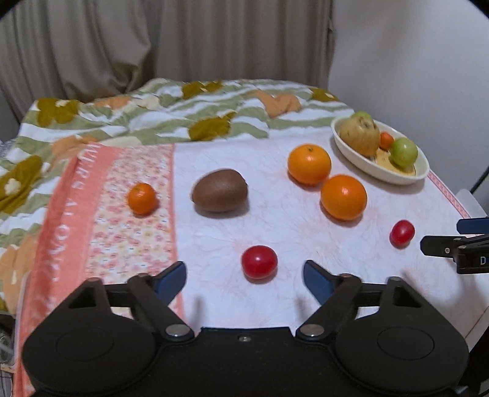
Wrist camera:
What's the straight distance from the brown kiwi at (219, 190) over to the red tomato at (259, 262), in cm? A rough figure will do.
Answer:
Straight line: 9 cm.
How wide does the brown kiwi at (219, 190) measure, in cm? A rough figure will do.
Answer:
About 6 cm across.
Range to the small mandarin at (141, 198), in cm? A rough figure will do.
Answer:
Roughly 24 cm from the viewpoint.
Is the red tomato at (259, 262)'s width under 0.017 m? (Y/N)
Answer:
N
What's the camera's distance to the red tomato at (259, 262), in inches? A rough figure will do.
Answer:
About 8 in.
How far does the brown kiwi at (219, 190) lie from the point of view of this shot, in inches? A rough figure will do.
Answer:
It's roughly 9 in from the lens.
